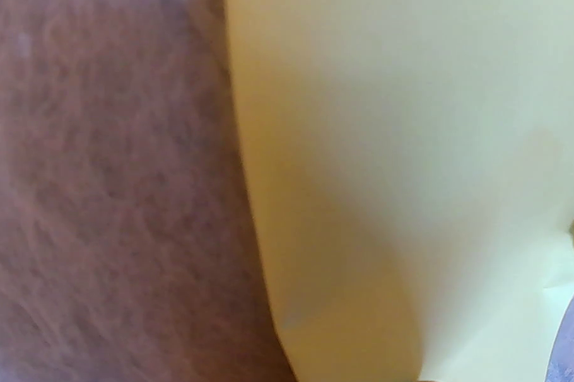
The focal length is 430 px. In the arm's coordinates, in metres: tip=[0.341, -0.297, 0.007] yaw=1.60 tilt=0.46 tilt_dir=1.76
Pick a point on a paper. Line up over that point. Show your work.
Paper: at (434, 10)
Where the gripper would land: (327, 378)
Error right in the picture ≈ 0.017 m
Error up in the picture ≈ 0.080 m
Picture right, in the arm's axes = (cos(yaw), sin(yaw)) = (cos(1.60), sin(1.60)) = (-0.029, 1.000)
Picture up, in the arm's axes = (-sin(yaw), cos(yaw)) = (-1.000, -0.029)
Move = error right × picture right + error up × picture up = 0.017 × (-0.029, 1.000) + 0.080 × (-1.000, -0.029) = (-0.080, 0.015) m
New position = tip + move = (0.341, -0.297) + (-0.080, 0.015) = (0.261, -0.282) m
Length of the move = √((-0.080)² + 0.015²) = 0.081 m
Lined up to begin with (within 0.02 m)? 0.081 ≥ 0.02, so no
